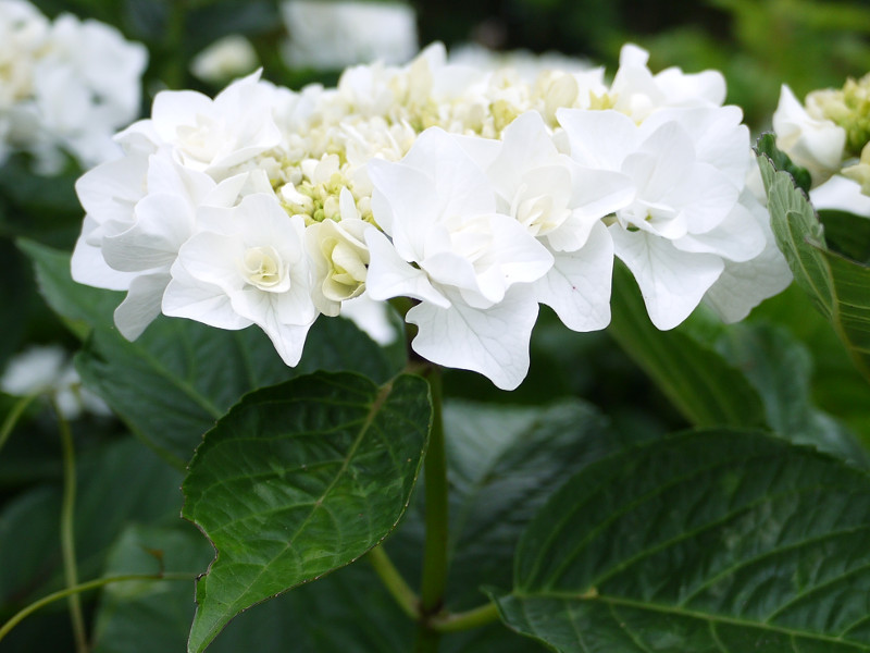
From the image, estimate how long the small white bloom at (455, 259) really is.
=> 52 mm
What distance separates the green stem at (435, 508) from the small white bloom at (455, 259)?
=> 83 mm
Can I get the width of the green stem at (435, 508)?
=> 5 mm
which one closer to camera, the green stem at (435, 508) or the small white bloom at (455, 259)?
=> The small white bloom
